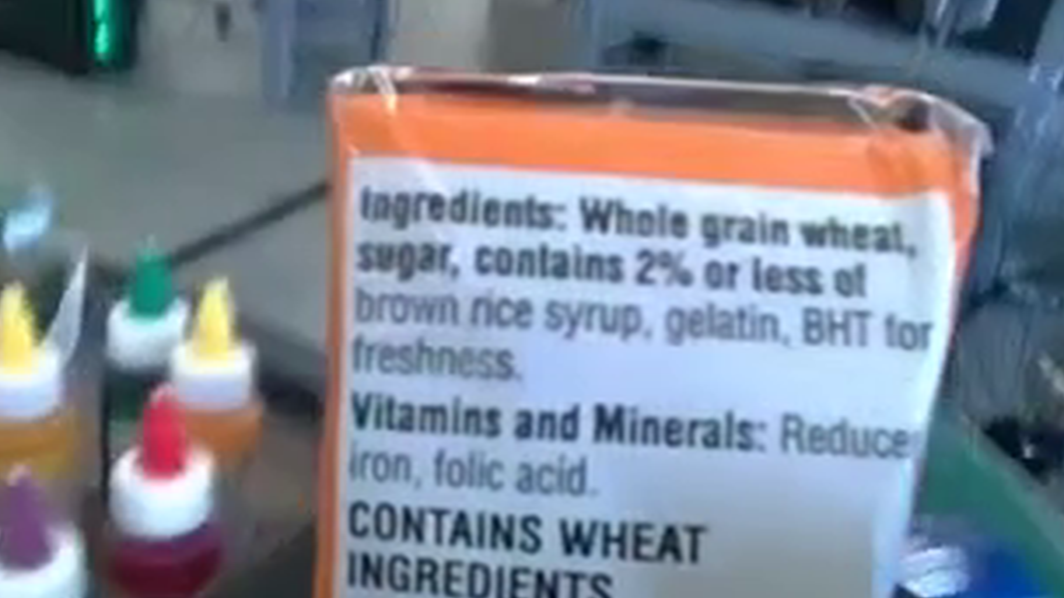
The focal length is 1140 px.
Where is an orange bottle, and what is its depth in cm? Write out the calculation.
Location: (215, 361)
Endpoints: (193, 323), (245, 457)
Apparent size = √((245 − 193)² + (457 − 323)²) = 144 px
Real size ≈ 4.8 cm
Depth = focal length × real size / apparent size = 1140 × 4.8 / 144 = 38.0 cm
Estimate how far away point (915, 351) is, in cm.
6.5
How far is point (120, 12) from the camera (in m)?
3.593
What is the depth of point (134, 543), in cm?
31.9
